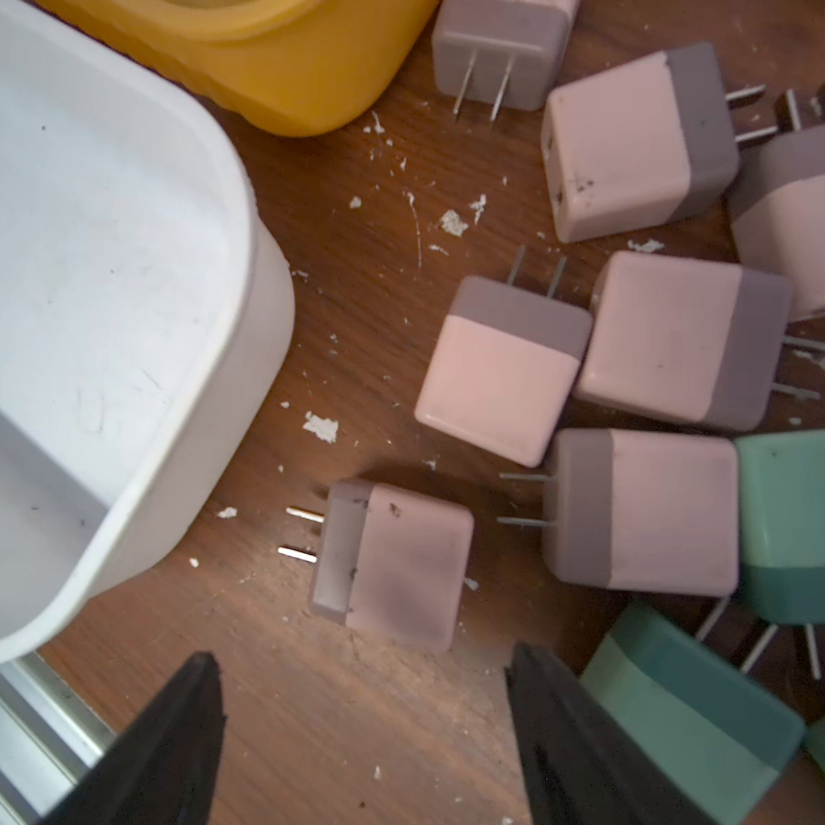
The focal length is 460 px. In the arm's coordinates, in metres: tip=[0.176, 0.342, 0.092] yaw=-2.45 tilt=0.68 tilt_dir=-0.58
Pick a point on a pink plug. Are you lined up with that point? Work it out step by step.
Pink plug: pixel (393, 562)
Going straight down, the gripper lands at: (392, 618)
Offset right in the image ≈ 0.001 m
Offset up in the image ≈ 0.016 m
Image right, in the arm's axes = (cos(yaw), sin(yaw)) = (cos(-2.45), sin(-2.45)) = (-0.770, -0.638)
Image up, in the arm's axes = (-sin(yaw), cos(yaw)) = (0.638, -0.770)
Move = offset right · image right + offset up · image up = 0.001 · (-0.770, -0.638) + 0.016 · (0.638, -0.770) = (0.009, -0.013) m
New position = tip + move = (0.176, 0.342) + (0.009, -0.013) = (0.185, 0.329) m
Length of the move = √(0.009² + (-0.013)²) = 0.016 m
Lined up (within 0.02 m)? 0.016 < 0.02, so yes
